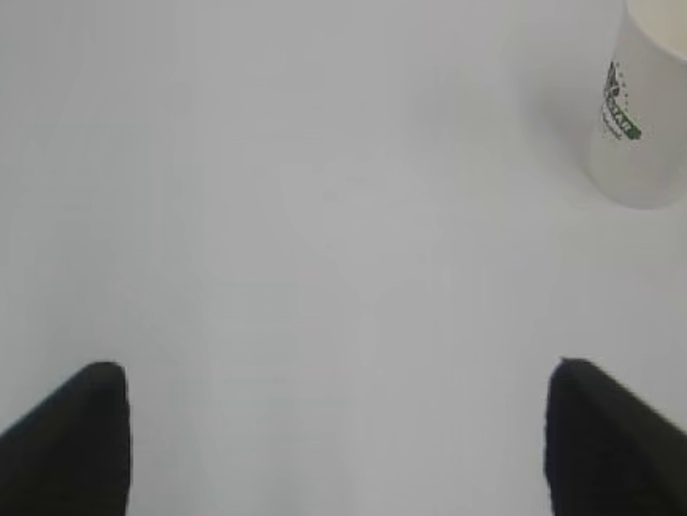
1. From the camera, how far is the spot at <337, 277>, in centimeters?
40.9
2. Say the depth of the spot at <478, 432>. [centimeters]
36.6
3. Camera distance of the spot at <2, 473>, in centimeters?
8.3
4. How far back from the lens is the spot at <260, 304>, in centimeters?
39.8
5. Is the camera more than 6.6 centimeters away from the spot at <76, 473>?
Yep.
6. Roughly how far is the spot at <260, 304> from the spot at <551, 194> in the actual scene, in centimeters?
17.9
